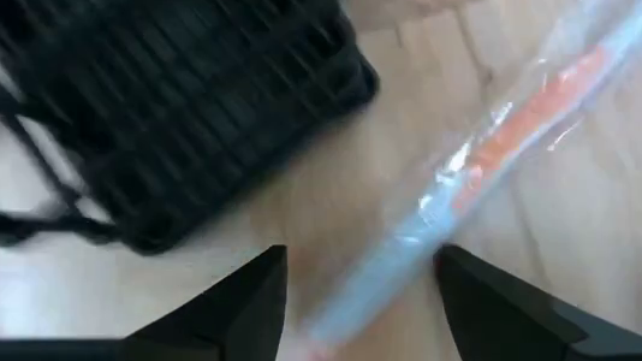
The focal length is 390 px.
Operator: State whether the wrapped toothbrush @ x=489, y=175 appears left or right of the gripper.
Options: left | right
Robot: right
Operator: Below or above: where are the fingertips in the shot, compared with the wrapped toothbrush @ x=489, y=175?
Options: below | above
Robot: below
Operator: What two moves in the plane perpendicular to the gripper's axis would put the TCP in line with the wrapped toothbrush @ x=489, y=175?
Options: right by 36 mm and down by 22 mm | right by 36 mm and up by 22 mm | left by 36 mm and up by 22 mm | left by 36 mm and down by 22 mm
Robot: right by 36 mm and up by 22 mm
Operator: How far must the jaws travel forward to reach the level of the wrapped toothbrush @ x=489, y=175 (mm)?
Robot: 9 mm
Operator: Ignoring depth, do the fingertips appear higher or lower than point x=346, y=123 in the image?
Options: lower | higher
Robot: lower
